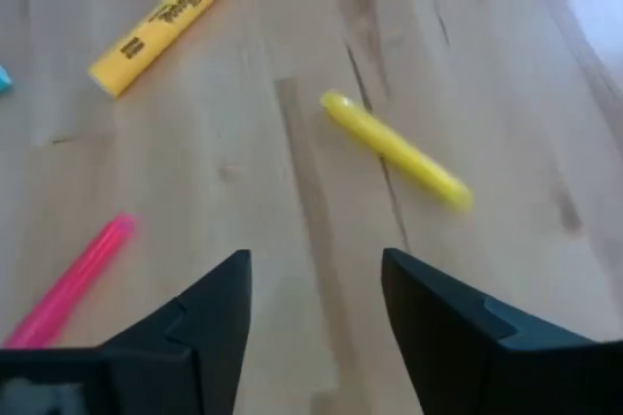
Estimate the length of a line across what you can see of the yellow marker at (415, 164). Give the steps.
Physical size: about 9.1 cm
Endpoints: (324, 95), (469, 205)
Size in the image = sqrt((469 - 324)^2 + (205 - 95)^2) = 182 px
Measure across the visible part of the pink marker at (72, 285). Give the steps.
Physical size: about 1.3 cm
Endpoints: (61, 275), (83, 294)
Size in the image = sqrt((83 - 61)^2 + (294 - 275)^2) = 29 px
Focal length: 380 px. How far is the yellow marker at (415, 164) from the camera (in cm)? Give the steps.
Distance from the camera = focal length * physical size / size in the image = 380 * 9.1 / 182 = 19.0 cm
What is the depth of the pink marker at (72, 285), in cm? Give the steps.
Distance from the camera = focal length * physical size / size in the image = 380 * 1.3 / 29 = 17.0 cm
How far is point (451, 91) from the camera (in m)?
0.201
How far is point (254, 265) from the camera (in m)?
0.179
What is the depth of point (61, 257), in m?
0.181
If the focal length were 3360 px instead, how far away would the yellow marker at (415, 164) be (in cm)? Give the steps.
Distance from the camera = focal length * physical size / size in the image = 3360 * 9.1 / 182 = 168.0 cm
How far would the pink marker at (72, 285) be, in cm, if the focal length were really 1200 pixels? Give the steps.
Distance from the camera = focal length * physical size / size in the image = 1200 * 1.3 / 29 = 53.8 cm
